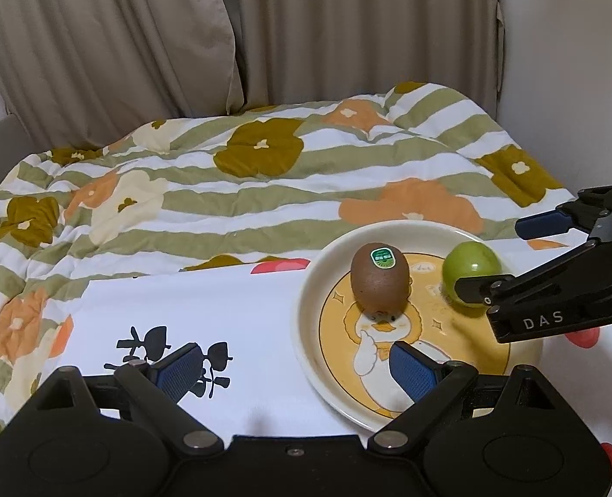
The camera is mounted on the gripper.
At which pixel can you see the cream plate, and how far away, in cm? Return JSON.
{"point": [313, 332], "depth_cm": 24}
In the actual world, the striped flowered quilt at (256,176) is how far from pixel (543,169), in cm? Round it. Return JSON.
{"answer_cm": 74}
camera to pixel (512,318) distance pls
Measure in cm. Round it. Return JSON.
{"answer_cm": 12}
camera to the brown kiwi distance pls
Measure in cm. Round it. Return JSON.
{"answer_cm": 24}
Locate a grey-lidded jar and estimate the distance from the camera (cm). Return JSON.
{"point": null, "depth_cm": null}
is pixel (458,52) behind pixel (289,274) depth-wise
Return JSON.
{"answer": true}
